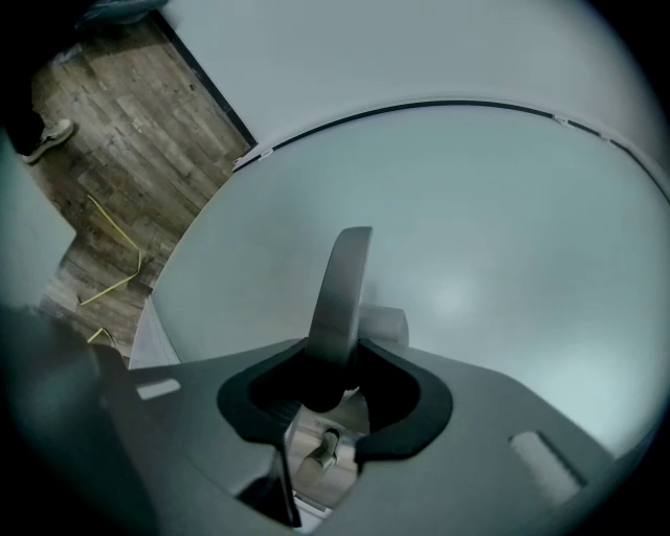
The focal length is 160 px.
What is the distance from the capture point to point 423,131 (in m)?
0.277

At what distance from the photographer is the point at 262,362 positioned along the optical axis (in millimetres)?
68

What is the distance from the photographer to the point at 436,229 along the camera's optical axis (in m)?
0.165

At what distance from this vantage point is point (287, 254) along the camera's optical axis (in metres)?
0.249

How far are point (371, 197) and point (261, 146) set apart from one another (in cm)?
94.5

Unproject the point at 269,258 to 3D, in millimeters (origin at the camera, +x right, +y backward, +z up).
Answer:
(-116, -265, 13)

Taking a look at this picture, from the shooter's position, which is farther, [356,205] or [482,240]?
[356,205]

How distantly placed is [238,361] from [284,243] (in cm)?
22.3

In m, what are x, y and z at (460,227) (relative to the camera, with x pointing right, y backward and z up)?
(0.145, -0.153, 0.044)

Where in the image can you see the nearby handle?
(341, 305)

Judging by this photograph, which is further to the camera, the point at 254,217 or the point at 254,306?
the point at 254,217

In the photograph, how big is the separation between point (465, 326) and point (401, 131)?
1.454 ft

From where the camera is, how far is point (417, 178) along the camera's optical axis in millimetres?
215

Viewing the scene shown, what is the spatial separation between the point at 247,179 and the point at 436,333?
2.589 feet

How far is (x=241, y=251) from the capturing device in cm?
31.5

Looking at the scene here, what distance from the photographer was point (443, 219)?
0.166 meters

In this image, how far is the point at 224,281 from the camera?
11.56 inches

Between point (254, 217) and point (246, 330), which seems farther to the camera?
point (254, 217)
